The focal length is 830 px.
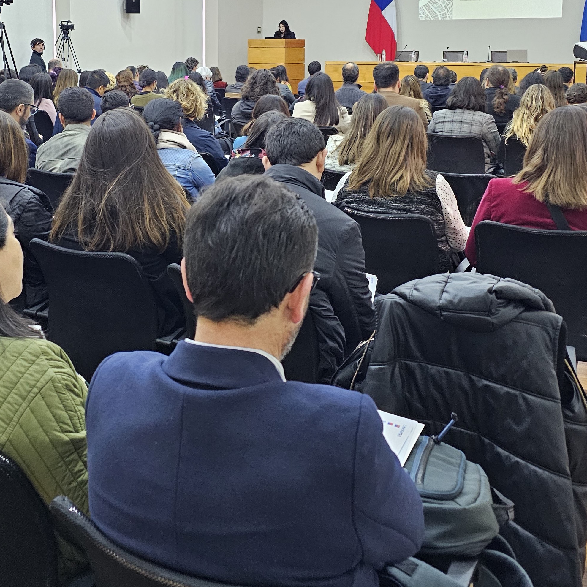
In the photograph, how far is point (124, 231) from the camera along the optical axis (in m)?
2.70

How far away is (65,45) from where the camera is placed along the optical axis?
11.1 metres

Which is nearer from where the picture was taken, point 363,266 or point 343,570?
point 343,570

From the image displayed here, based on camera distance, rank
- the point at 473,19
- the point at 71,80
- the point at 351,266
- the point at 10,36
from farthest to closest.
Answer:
the point at 473,19, the point at 10,36, the point at 71,80, the point at 351,266

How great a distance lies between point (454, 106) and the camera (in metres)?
6.02

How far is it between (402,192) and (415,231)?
0.24 metres

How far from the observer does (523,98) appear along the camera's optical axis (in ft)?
18.3

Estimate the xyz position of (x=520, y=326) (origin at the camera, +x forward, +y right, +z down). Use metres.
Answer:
(1.69, 0.45, 0.07)

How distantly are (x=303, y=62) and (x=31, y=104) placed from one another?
11.2 metres

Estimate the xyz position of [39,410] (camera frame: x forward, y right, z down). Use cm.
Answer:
(138, -43, 20)

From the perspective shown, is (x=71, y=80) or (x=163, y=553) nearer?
(x=163, y=553)

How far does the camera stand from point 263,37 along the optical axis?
51.1 ft

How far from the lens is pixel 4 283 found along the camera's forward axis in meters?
1.66

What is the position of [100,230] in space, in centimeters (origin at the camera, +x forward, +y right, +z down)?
(271, -64, -21)

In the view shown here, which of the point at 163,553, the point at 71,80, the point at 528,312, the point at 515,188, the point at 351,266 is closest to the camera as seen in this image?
the point at 163,553

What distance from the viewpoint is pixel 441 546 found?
1.35 m

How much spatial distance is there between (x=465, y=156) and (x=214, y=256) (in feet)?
15.2

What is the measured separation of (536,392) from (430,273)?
140 cm

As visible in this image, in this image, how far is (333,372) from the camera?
244 cm

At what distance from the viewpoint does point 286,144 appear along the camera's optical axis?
2.79 m

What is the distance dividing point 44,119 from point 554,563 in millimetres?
5395

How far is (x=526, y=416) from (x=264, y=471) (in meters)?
0.86

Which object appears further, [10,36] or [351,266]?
[10,36]
